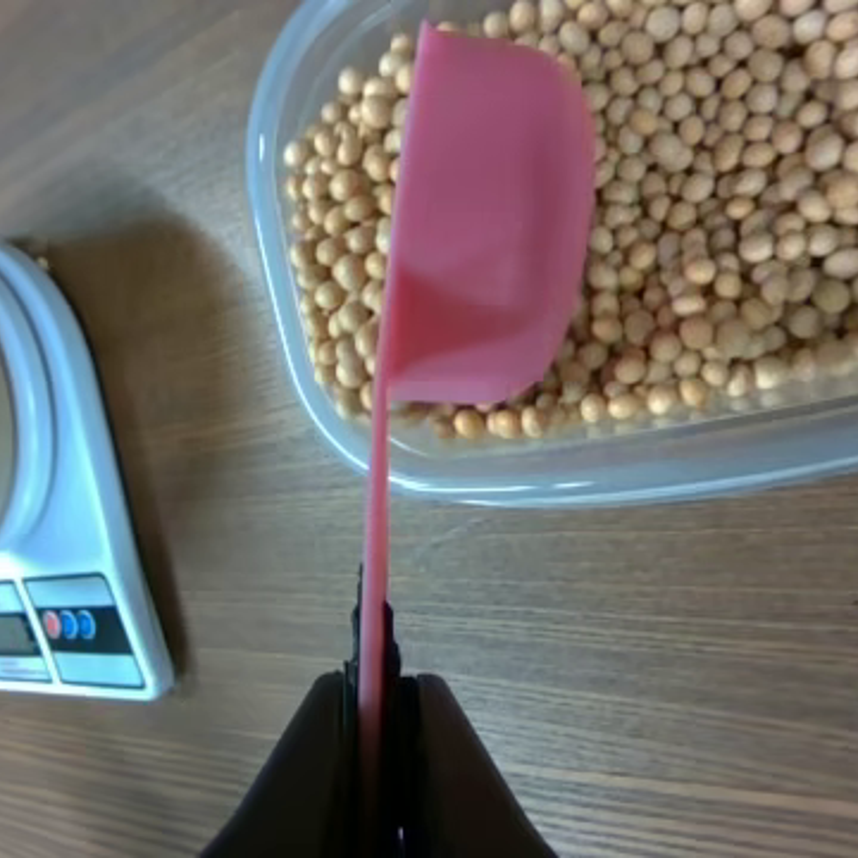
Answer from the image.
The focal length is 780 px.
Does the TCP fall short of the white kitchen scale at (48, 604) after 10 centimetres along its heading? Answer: yes
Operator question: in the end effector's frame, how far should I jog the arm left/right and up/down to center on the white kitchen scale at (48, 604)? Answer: left: 15.6 centimetres, down: 15.1 centimetres
